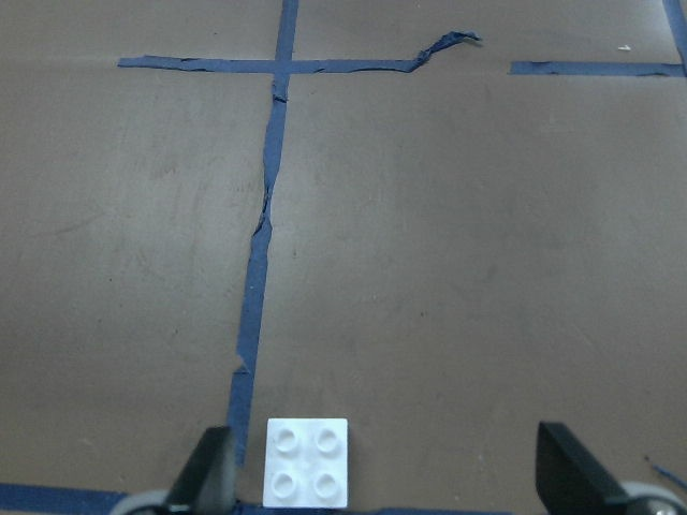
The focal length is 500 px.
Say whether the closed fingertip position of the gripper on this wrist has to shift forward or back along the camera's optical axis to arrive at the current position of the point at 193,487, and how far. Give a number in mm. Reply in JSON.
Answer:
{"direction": "back", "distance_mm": 47}

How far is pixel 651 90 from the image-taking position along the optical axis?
28.4cm

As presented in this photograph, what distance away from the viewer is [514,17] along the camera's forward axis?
1.020ft

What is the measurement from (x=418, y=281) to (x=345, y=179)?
0.069 m

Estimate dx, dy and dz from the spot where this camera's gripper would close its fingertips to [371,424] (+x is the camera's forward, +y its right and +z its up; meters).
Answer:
(0.057, 0.000, -0.015)

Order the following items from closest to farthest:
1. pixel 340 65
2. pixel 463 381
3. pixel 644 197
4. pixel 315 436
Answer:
pixel 315 436, pixel 463 381, pixel 644 197, pixel 340 65

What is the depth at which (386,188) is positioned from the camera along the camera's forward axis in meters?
0.265

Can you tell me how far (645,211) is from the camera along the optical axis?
0.253 meters

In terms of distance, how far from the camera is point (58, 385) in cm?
22.9

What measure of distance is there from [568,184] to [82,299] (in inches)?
10.00

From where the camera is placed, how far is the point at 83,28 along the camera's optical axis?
0.322 meters

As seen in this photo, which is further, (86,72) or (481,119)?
(86,72)

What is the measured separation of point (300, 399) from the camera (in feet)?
0.731

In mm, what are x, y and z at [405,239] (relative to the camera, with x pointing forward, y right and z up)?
(252, 30, 9)

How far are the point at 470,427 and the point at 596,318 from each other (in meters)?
0.079

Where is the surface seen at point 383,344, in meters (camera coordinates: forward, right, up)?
(0.231, 0.018, -0.041)

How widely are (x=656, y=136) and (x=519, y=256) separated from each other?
0.361 feet

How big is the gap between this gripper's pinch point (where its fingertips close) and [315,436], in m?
0.043

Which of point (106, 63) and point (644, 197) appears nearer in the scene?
point (644, 197)

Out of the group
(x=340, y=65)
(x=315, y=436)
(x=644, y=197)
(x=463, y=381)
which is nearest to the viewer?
(x=315, y=436)

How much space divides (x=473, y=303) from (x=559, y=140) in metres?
0.109

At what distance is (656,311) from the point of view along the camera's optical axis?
0.233 metres

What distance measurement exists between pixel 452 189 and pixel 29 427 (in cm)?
23.1

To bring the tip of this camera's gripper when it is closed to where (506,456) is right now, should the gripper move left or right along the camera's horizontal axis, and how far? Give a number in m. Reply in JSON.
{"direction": "right", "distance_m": 0.056}

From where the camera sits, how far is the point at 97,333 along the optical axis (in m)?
0.238

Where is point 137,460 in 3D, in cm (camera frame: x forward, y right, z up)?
(21.5, -9.0, -8.8)
